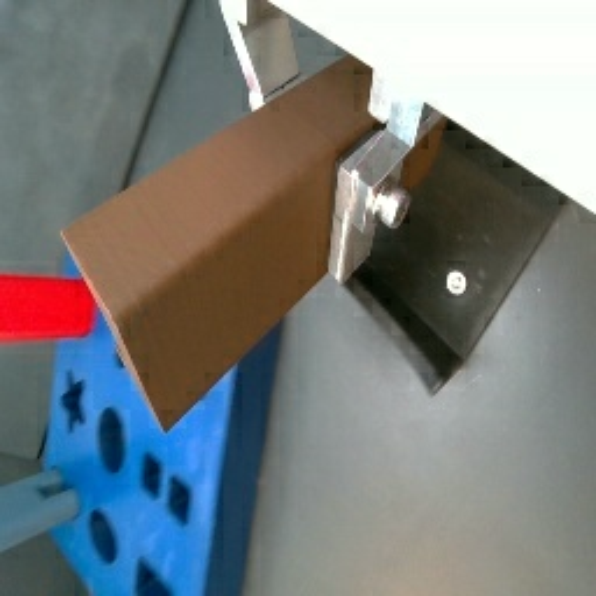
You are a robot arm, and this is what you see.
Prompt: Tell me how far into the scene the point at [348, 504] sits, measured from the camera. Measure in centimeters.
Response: 25

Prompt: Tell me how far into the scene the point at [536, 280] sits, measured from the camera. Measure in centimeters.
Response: 19

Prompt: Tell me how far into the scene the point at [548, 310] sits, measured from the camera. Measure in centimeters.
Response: 19

